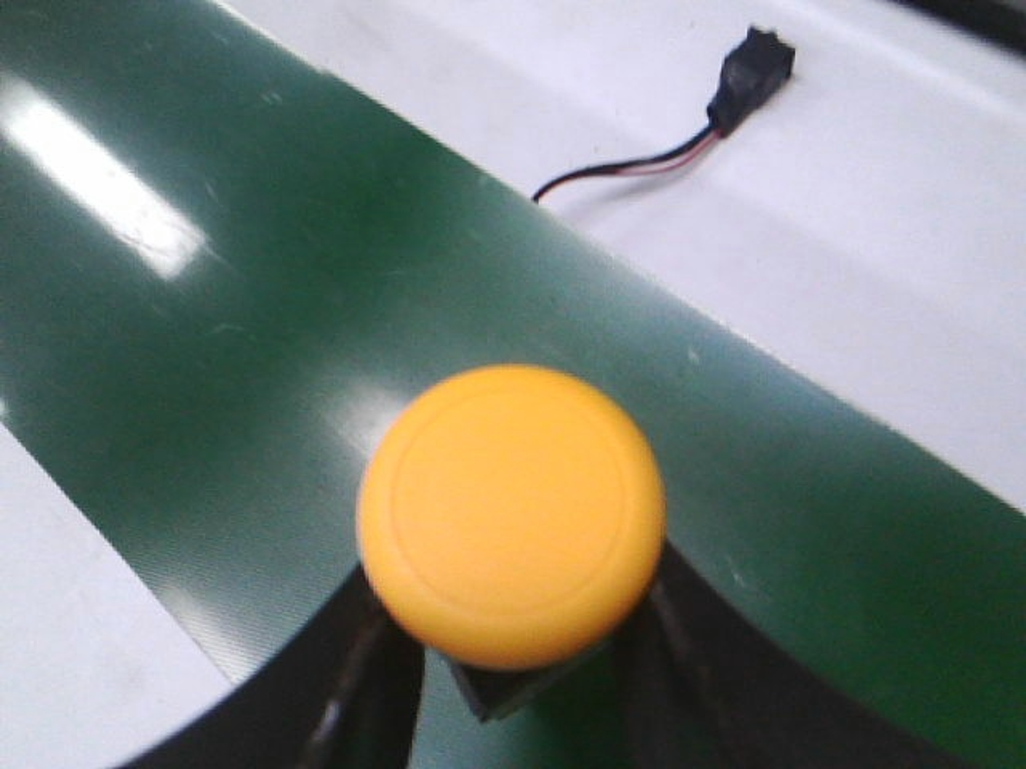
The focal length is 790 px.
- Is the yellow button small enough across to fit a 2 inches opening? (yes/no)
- Yes.
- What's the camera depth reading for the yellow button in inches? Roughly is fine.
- 3 inches.
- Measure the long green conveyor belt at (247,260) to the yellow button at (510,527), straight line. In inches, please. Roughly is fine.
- 7 inches.
